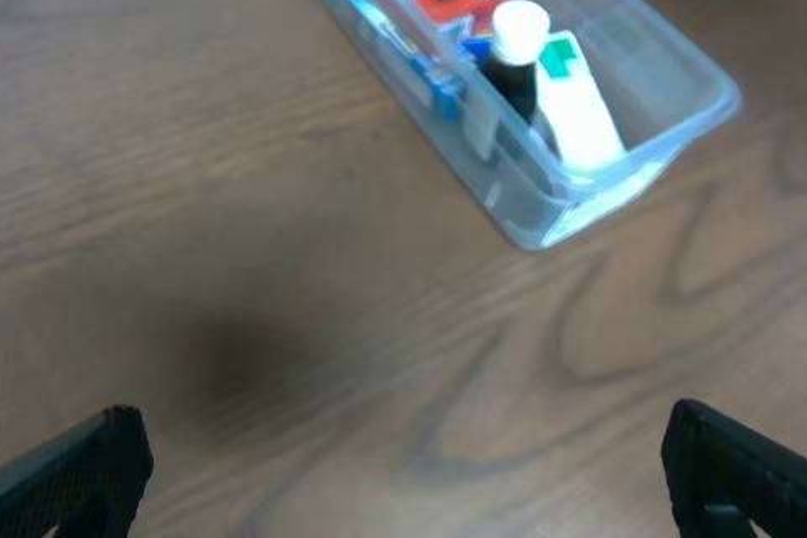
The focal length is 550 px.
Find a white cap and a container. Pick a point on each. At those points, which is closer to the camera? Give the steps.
White cap: pixel (520, 17), depth ≈ 29.3 cm
Container: pixel (669, 94), depth ≈ 33.7 cm
Compare the depths: 29.3 < 33.7
Closer: white cap
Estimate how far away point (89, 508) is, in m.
0.080
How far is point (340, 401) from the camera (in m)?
0.302
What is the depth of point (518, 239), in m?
0.352
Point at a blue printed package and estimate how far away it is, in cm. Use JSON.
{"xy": [435, 86], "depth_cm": 37.7}
